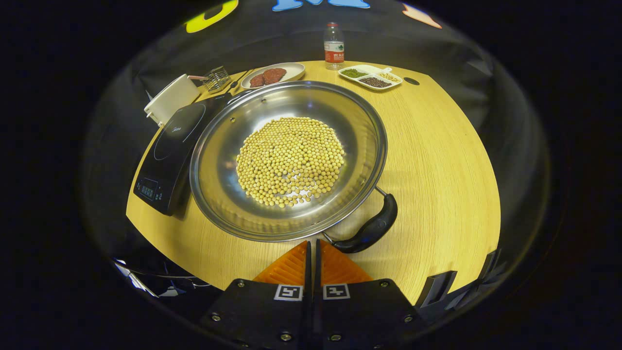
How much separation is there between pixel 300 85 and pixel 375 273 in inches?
13.39

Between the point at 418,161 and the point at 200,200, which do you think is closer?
the point at 200,200

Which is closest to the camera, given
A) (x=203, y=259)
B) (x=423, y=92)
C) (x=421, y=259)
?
(x=421, y=259)

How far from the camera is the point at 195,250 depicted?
0.194m

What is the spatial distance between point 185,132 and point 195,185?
0.209 meters

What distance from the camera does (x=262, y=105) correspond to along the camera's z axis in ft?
0.792

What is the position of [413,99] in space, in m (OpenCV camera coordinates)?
(0.260, -0.230, 0.287)

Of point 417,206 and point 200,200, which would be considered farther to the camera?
point 417,206

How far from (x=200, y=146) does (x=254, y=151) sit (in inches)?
3.62

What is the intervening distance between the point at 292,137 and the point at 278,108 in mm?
74

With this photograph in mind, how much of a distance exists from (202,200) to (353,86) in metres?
0.427

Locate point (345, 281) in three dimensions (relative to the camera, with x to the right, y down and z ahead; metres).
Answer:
(0.021, 0.074, 0.078)

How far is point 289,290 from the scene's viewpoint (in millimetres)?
64

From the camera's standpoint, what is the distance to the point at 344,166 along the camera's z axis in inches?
8.13

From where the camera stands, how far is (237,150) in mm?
241

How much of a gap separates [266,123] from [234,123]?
5.7cm

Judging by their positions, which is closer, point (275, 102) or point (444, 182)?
point (444, 182)

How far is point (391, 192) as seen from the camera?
20.1 cm

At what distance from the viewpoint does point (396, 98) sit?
0.960 feet

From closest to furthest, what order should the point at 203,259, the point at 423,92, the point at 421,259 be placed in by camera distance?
1. the point at 421,259
2. the point at 203,259
3. the point at 423,92

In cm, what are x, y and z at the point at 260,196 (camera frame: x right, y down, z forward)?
(-7.0, 2.8, 20.6)

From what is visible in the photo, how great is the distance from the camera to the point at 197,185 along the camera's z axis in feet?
0.550

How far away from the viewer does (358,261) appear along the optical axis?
0.166 meters
